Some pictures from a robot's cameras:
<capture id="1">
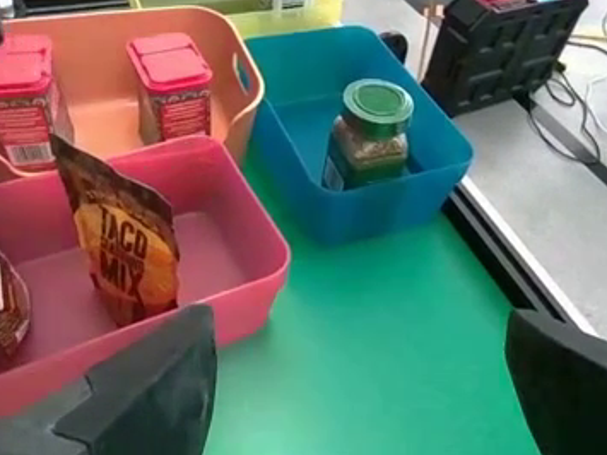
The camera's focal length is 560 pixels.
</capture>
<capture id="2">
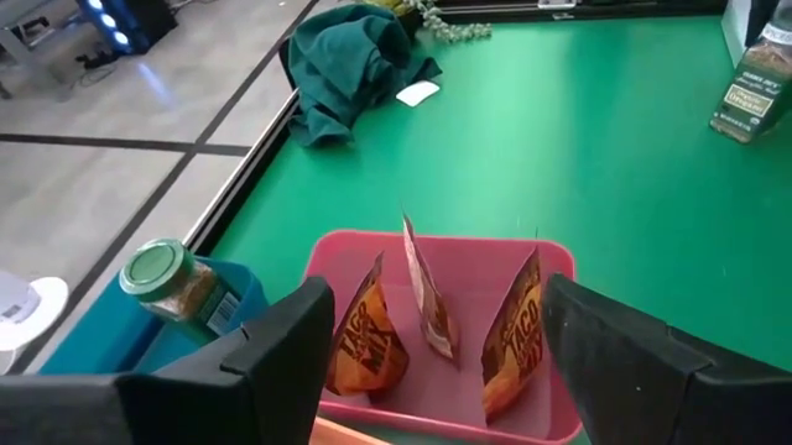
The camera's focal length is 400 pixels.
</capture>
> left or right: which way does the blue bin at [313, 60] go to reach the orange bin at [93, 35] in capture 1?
Left
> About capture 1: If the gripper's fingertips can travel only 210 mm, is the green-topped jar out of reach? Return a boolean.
True
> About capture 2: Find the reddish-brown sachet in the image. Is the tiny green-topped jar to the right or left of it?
Left
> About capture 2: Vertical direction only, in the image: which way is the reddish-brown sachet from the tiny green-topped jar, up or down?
Down
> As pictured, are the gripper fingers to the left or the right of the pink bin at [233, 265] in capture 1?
Right
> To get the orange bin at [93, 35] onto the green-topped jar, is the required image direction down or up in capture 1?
Down
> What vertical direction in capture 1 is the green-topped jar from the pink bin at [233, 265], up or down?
Up
